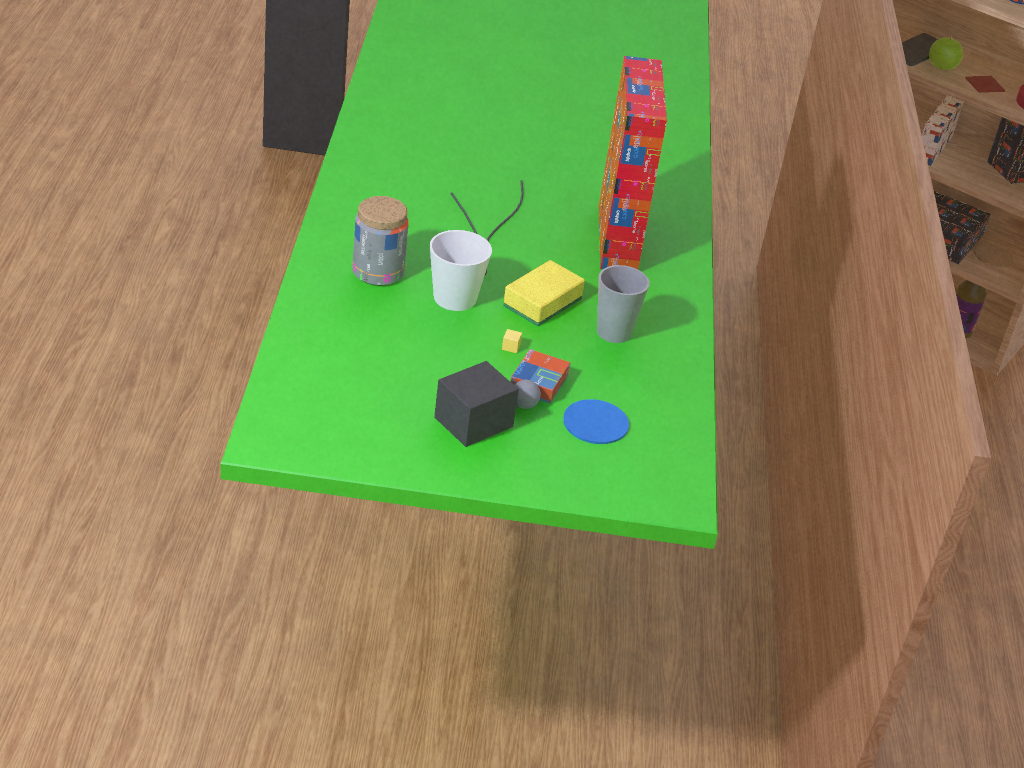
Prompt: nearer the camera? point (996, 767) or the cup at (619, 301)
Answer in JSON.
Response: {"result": "cup at (619, 301)"}

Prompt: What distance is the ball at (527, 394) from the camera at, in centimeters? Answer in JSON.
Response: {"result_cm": 227}

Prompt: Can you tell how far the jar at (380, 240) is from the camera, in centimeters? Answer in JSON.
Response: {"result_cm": 242}

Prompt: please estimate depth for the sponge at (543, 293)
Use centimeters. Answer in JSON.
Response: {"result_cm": 245}

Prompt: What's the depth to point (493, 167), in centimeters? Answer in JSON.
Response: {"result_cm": 278}

